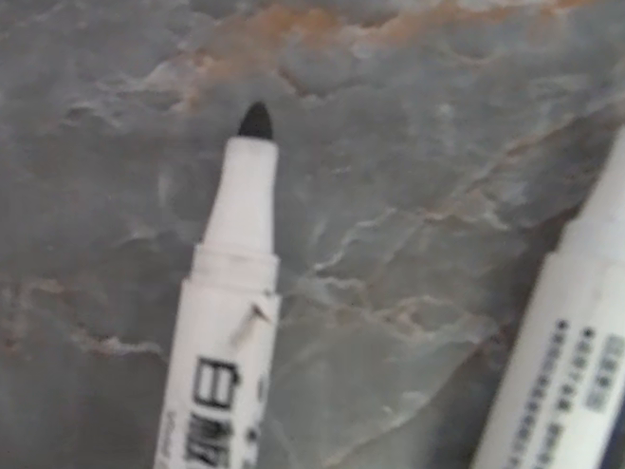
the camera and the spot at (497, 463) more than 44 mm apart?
yes
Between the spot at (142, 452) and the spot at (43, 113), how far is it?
50 mm
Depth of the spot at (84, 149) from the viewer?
91 mm
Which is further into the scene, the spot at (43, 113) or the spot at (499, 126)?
the spot at (499, 126)
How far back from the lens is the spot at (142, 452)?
93 mm
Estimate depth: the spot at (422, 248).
107 mm
